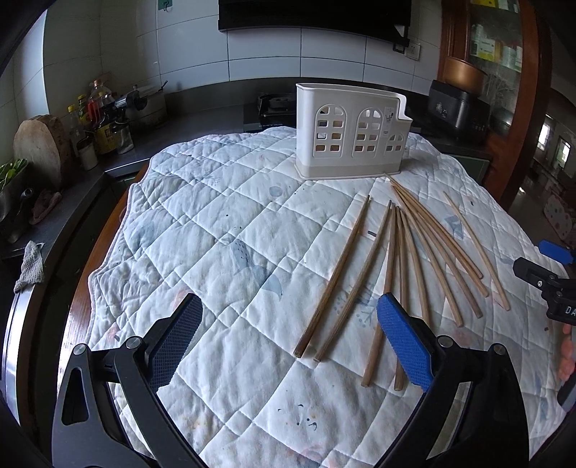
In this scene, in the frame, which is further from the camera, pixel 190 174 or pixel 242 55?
pixel 242 55

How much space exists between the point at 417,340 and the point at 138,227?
1.091 ft

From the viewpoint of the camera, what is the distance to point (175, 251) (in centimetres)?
23.4

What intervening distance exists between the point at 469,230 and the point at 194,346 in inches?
14.98

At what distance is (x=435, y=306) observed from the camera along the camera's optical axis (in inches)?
7.09

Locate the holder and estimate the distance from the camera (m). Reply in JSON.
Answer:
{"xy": [351, 131], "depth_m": 0.290}

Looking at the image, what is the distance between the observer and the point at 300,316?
18.1 cm

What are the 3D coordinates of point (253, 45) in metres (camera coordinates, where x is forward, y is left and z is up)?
(0.710, 0.163, 0.832)

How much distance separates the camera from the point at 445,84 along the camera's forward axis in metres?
0.639

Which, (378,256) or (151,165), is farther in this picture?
(151,165)

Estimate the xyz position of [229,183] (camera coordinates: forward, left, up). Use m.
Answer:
(0.331, 0.095, 0.077)

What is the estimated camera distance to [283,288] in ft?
0.659

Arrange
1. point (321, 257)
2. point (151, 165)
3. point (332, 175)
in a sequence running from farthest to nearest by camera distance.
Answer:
point (151, 165)
point (332, 175)
point (321, 257)

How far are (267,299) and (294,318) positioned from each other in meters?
0.030

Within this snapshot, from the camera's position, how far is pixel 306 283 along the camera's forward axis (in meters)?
0.205

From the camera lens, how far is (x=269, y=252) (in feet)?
0.764

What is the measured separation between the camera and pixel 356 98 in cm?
25.2

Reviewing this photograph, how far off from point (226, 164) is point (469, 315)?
0.434m
